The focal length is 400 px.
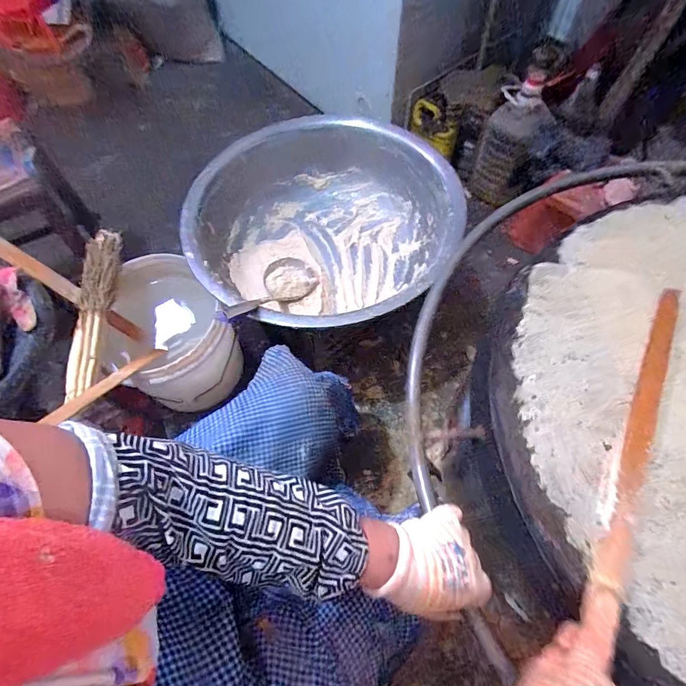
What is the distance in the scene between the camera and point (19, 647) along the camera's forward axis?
149mm

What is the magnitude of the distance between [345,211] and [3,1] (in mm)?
1468

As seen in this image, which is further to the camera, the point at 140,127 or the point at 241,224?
the point at 140,127

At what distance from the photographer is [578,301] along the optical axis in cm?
49.7

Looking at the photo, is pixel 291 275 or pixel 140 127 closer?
pixel 291 275

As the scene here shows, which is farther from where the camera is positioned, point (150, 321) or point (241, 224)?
point (241, 224)

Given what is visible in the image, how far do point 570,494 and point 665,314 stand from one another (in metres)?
0.245

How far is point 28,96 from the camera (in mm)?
1560

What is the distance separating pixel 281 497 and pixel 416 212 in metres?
0.715

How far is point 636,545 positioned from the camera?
381 mm

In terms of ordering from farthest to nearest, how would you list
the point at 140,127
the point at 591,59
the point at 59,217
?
the point at 140,127 → the point at 591,59 → the point at 59,217

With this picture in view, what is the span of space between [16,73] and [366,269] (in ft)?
5.383

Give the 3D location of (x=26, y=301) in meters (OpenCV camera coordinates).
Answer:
(-0.496, -0.064, 0.604)

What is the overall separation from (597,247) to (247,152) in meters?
0.695

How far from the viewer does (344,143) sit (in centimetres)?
91.3

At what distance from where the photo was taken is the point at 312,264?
86.8 centimetres

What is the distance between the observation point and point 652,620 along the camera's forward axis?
357mm

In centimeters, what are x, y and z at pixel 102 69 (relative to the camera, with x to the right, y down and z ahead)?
(-89.2, -100.8, 148.6)

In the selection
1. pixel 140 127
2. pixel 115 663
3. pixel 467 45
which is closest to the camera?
pixel 115 663

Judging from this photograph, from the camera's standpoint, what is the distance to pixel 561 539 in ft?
1.260

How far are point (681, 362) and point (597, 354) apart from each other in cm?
9.1

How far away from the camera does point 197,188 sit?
2.553 feet

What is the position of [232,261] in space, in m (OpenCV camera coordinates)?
(-0.242, -0.176, 0.868)
